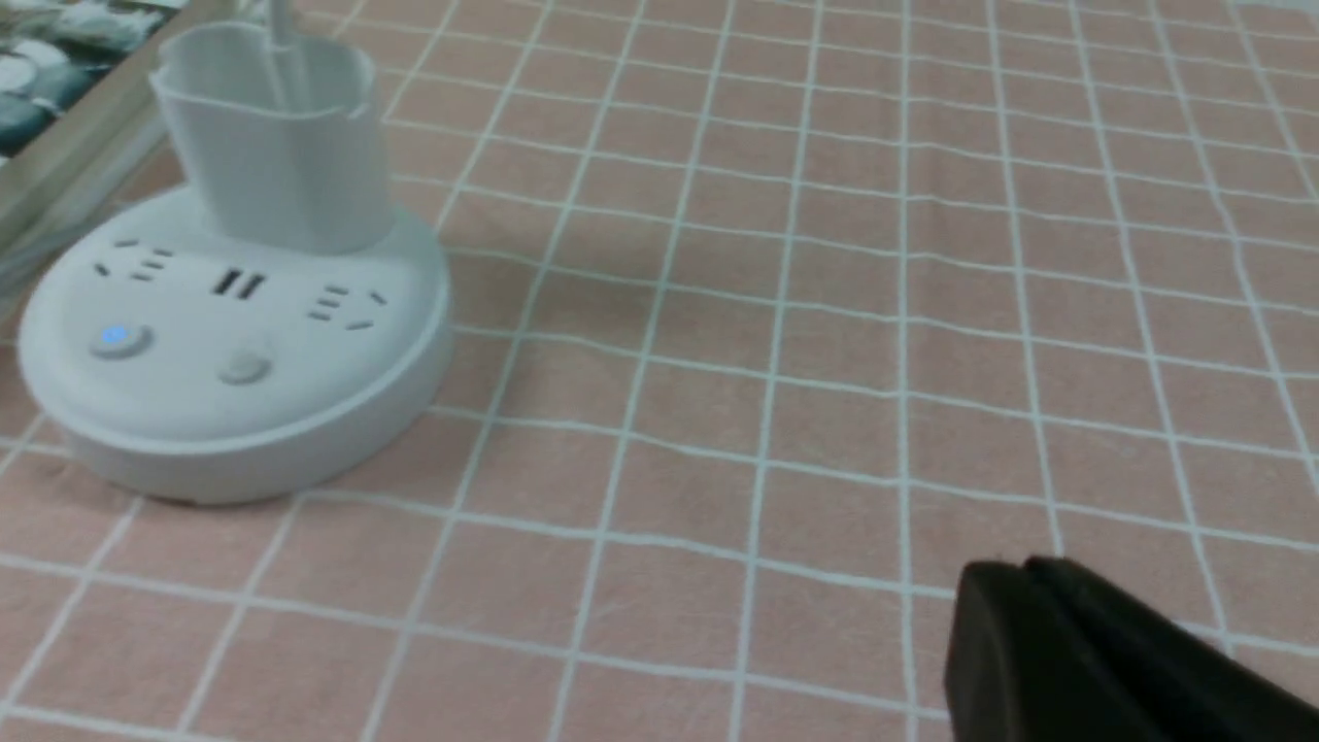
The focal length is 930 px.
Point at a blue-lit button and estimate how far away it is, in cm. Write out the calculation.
Location: (121, 341)
Edges: (93, 341), (150, 341)
Apparent size = 150 - 93 = 57 px
Real size ≈ 1.7 cm
Distance = focal length * real size / apparent size = 930 * 1.7 / 57 = 27.7 cm
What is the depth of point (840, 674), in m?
0.270
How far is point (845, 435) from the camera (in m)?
0.331
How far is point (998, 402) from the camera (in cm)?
34.7
